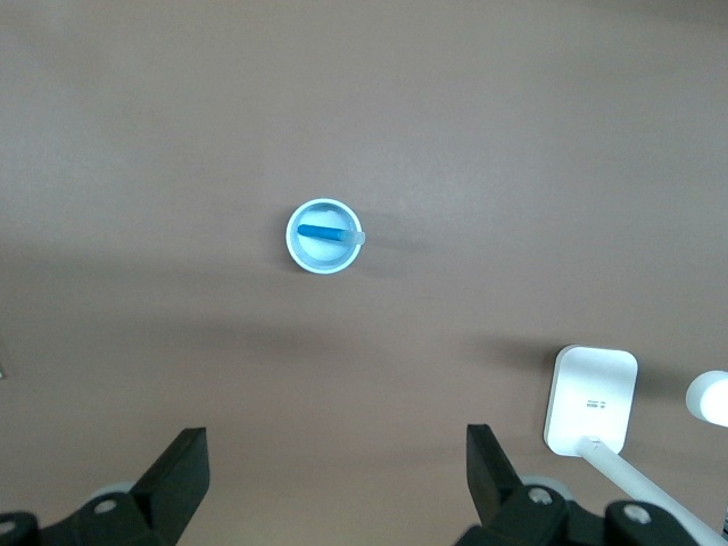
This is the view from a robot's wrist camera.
### distance camera point [192, 159]
approx. 0.599 m

### What depth does the camera see point [42, 193] at?
approx. 0.596 m

### What's the depth of point [560, 329] in this frame?
approx. 0.647 m

